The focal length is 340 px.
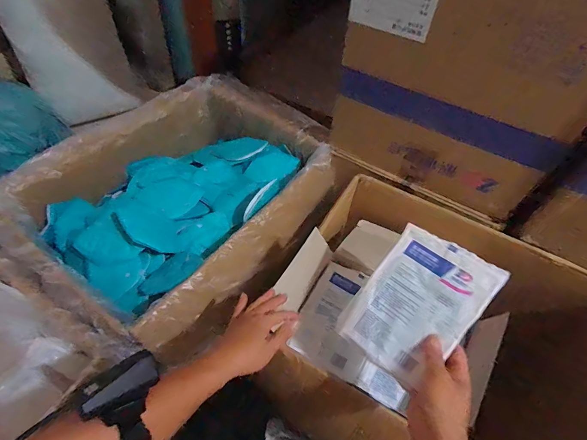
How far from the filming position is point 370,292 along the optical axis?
1.512 ft

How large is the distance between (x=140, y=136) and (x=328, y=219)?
546mm

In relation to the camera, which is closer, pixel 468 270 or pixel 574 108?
pixel 468 270

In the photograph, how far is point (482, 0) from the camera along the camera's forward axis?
0.465 metres

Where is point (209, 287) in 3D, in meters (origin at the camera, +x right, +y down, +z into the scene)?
(-0.148, 0.120, 0.602)

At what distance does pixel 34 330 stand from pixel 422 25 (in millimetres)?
791

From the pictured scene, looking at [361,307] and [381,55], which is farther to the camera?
[381,55]

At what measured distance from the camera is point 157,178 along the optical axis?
2.553ft

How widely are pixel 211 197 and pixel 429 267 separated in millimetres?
513

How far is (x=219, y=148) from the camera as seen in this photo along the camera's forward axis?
0.891 meters

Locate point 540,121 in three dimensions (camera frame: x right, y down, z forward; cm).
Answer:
(38.9, -15.5, 53.7)

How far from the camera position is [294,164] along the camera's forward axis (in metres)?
0.850

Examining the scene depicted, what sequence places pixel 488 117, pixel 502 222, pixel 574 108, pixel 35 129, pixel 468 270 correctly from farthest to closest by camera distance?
pixel 35 129 → pixel 502 222 → pixel 488 117 → pixel 574 108 → pixel 468 270

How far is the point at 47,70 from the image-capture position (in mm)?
1317

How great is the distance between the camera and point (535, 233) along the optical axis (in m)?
0.656

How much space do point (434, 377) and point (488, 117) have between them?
1.420ft

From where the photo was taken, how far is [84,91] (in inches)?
55.23

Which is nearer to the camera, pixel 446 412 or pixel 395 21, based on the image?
pixel 446 412

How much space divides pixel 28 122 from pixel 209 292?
3.726 ft

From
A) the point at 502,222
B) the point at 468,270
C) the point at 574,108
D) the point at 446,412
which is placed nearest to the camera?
the point at 446,412

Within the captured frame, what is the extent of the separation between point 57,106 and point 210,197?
39.28 inches

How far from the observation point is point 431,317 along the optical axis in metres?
0.422

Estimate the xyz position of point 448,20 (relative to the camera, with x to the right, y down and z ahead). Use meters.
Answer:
(0.230, -0.295, 0.505)
